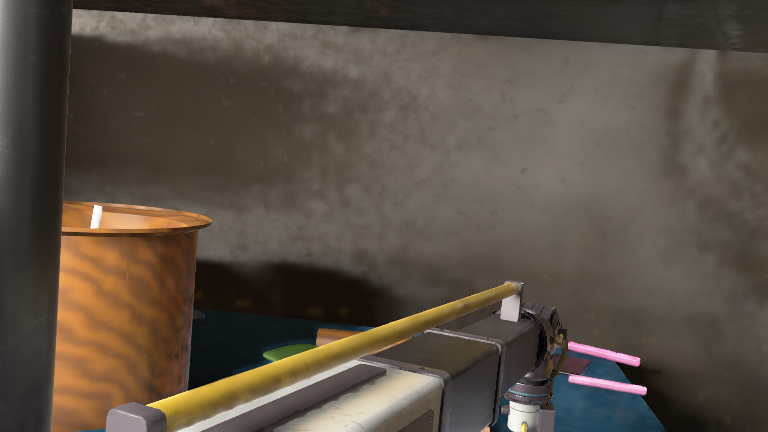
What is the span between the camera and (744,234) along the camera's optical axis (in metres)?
2.183

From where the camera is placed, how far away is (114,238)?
3.925 ft

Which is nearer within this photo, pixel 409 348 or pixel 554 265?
pixel 409 348

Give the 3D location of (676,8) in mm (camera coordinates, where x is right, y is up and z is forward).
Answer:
(692, 491, 1690)

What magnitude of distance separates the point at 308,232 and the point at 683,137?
3.970 ft

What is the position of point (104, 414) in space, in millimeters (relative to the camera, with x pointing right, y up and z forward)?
(-477, -339, 1220)

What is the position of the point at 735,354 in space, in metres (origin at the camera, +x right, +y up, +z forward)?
(1.087, -0.428, 2.210)

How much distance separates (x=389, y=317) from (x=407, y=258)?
0.203 m

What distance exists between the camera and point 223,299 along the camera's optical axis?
2.392m

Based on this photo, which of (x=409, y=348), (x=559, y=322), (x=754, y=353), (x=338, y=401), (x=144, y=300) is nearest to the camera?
(x=338, y=401)

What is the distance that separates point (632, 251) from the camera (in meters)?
2.225

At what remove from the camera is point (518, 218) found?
226.0cm

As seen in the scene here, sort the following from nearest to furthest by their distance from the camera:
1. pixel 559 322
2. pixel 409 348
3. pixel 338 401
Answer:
pixel 338 401 → pixel 409 348 → pixel 559 322

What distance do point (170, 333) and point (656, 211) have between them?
60.74 inches

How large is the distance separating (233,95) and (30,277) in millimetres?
2038

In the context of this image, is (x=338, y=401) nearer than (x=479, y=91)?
Yes

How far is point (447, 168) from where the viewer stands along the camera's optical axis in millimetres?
2276

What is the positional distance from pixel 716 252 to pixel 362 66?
1.243m

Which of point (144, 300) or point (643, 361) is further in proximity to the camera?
point (643, 361)

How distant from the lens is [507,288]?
797 mm

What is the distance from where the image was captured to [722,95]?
7.098 feet

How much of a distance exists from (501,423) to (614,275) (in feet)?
3.244

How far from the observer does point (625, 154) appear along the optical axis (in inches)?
86.94
